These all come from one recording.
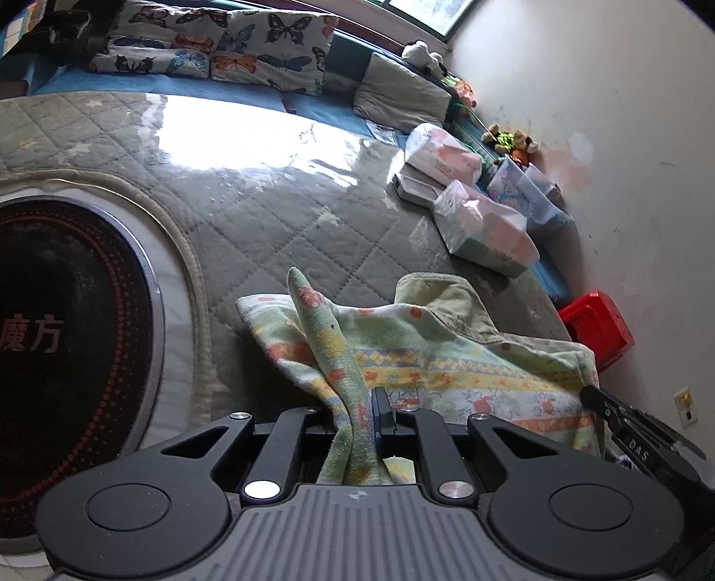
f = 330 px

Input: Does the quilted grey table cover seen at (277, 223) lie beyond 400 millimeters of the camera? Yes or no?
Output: no
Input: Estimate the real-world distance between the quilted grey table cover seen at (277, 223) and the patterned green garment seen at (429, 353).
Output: roughly 153 millimeters
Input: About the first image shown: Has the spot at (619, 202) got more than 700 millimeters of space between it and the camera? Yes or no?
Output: yes
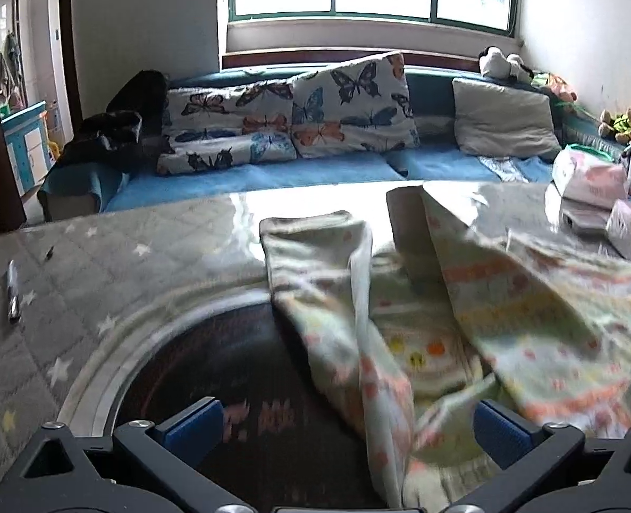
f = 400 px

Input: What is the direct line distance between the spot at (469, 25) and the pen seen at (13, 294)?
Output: Just about 3028 millimeters.
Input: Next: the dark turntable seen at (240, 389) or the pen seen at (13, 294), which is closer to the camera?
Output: The nearer one is the dark turntable.
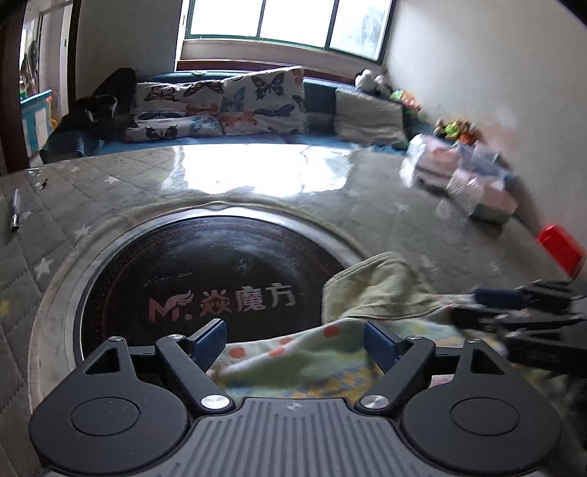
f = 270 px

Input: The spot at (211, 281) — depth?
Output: Maybe 211 millimeters.
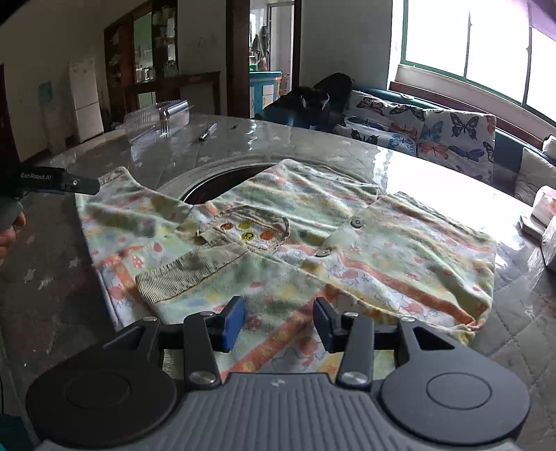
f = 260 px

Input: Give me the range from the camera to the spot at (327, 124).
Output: Approximately 1615 millimeters.
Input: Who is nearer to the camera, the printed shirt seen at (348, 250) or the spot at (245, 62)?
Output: The printed shirt seen at (348, 250) is closer.
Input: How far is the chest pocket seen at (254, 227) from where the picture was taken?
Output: About 266 millimeters from the camera.
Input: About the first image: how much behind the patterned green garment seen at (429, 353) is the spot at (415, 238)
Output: Depth difference is 129 millimeters.
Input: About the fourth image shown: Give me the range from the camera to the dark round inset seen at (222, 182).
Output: 355 millimeters.
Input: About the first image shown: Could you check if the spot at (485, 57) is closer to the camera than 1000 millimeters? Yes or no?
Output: no
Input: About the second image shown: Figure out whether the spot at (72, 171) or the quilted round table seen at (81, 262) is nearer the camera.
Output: The quilted round table seen at (81, 262) is nearer.
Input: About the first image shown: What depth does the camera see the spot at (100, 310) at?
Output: I'd say 147 millimeters.
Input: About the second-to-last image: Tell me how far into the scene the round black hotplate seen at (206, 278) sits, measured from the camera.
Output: It's about 212 millimeters away.
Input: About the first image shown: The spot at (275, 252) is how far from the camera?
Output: Maybe 233 millimeters.
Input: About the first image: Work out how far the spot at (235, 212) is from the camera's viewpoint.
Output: Around 237 millimeters.
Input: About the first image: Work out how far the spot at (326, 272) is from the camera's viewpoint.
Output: 248 millimeters.
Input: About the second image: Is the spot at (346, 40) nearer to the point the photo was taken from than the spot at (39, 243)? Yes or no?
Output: no
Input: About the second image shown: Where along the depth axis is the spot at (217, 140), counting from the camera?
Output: Close to 1621 millimeters.
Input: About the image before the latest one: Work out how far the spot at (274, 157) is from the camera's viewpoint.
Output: It's about 417 millimeters away.
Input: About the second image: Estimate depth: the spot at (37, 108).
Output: It's roughly 2571 millimeters from the lens.
